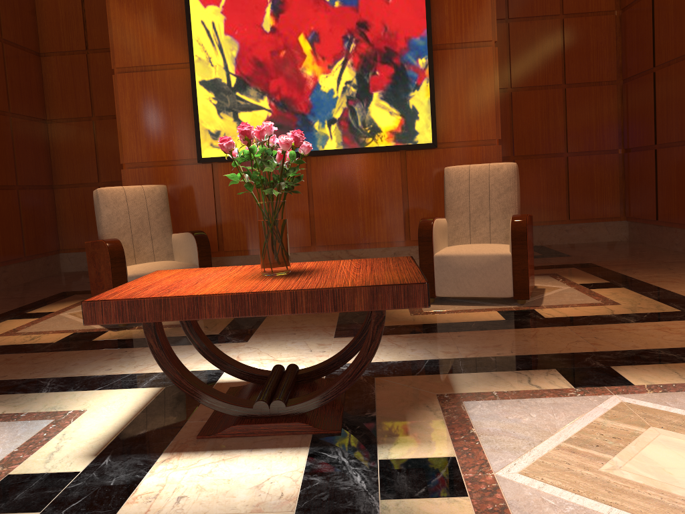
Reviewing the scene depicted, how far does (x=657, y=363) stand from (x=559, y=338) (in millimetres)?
542

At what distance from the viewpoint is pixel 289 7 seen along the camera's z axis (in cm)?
482

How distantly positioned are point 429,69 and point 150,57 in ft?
7.61

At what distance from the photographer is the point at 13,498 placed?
176cm

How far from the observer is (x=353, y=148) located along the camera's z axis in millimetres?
4890

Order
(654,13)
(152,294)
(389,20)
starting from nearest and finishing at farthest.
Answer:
(152,294)
(389,20)
(654,13)

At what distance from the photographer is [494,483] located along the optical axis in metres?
1.68

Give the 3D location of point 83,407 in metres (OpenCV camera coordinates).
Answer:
(-1.10, 0.74, 2.51)

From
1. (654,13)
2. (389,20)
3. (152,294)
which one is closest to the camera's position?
(152,294)

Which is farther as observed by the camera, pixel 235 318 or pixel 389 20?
pixel 389 20

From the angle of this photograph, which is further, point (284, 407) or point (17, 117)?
point (17, 117)

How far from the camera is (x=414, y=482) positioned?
1712 mm

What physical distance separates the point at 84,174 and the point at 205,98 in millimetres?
3154

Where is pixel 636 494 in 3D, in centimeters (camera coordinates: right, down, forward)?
(78, 70, 158)

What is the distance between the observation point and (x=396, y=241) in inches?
197

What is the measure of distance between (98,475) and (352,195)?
11.2 feet

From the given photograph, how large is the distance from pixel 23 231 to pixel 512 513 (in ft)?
21.5

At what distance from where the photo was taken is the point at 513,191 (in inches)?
170

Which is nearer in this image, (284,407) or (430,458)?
(430,458)

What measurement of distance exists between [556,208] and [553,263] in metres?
1.60

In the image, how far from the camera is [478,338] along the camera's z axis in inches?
126

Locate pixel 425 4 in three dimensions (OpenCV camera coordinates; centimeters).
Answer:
(67, -184, 477)

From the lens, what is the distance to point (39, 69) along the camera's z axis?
7170 millimetres
